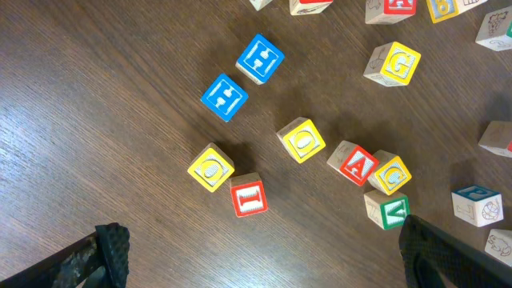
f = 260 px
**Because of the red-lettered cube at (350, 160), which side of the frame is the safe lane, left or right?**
Left

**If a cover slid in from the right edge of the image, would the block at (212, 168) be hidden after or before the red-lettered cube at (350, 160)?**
After

